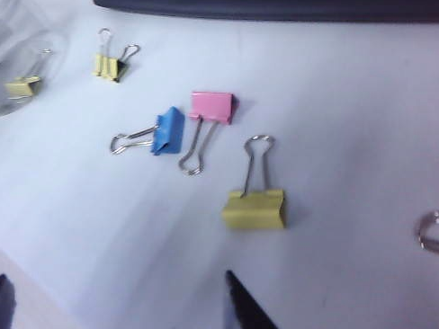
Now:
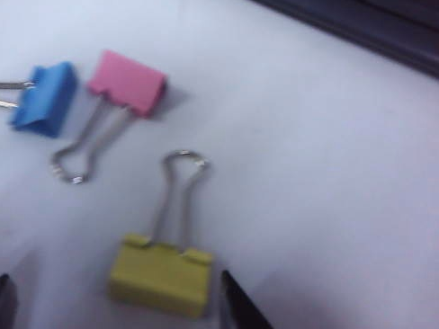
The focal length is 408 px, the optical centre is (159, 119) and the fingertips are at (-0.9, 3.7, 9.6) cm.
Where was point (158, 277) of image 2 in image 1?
[251, 208]
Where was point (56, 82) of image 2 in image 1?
[169, 120]
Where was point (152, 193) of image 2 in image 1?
[241, 166]
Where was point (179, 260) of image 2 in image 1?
[263, 197]
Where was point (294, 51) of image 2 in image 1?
[322, 46]
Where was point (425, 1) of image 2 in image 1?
out of view
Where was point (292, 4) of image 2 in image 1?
[312, 14]
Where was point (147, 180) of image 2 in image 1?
[237, 159]
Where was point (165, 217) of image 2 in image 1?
[251, 177]
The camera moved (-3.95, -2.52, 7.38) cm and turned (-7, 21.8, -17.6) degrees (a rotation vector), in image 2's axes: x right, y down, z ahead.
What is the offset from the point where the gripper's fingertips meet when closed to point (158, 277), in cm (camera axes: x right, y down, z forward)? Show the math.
Match in image 1: (251, 208)
Lens distortion: small
With the camera's turn undone = (251, 208) rotated by (7, -21.8, 17.6) degrees = (73, 156)
Parallax in y = 156 − 277 = -121 px
Pixels from centre = 156 − 119 = 37 px
Depth = (focal length × move down − pixels from centre × move ahead) ÷ parallax = (408 × (-2.52) − 37 × 7.38) ÷ (-121) = (-1028.16 − 273.06) ÷ (-121) = -1301.22 ÷ (-121) = 10.8 cm
Right of the camera = (x − centre x) × depth ÷ focal length = (158 − 159) × 10.8 ÷ 408 = 0.0 cm
Down from the camera = (y − centre y) × depth ÷ focal length = (277 − 119) × 10.8 ÷ 408 = 4.2 cm
Offset = (right, down, depth) − fingertips = (0.0, 4.2, 10.8) − (-0.9, 3.7, 9.6) = (0.9, 0.5, 1.2) cm
If I closed now, would that point be between the fingertips? maybe
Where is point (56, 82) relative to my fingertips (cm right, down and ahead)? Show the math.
Match in image 1: (169, 120)
Lens distortion: small
With the camera's turn undone = (169, 120) rotated by (7, -21.8, 17.6) degrees = (16, 47)
Parallax in x = 16 − 56 = -40 px
Pixels from centre = 16 − 159 = -143 px
Depth = (focal length × move right − pixels from centre × move ahead) ÷ parallax = (408 × (-3.95) − (-143) × 7.38) ÷ (-40) = (-1611.6 − (-1055.34)) ÷ (-40) = -556.26 ÷ (-40) = 13.9 cm
Right of the camera = (x − centre x) × depth ÷ focal length = (56 − 159) × 13.9 ÷ 408 = -3.5 cm
Down from the camera = (y − centre y) × depth ÷ focal length = (82 − 119) × 13.9 ÷ 408 = -1.3 cm
Offset = (right, down, depth) − fingertips = (-3.5, -1.3, 13.9) − (-0.9, 3.7, 9.6) = (-2.6, -5.0, 4.3) cm
If I closed now, would that point be between the fingertips? no
